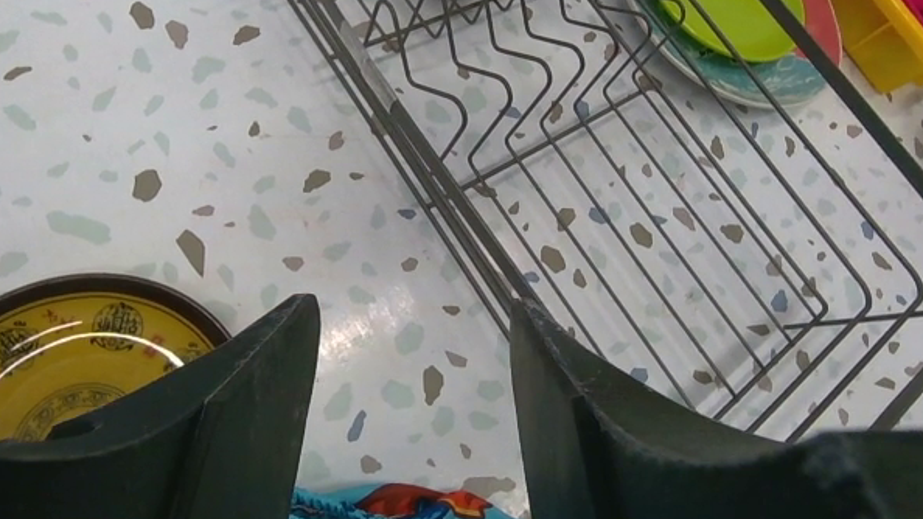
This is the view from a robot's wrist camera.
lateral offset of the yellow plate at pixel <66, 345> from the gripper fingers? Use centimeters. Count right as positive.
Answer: -17
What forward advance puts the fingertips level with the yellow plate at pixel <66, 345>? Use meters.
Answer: 0.06
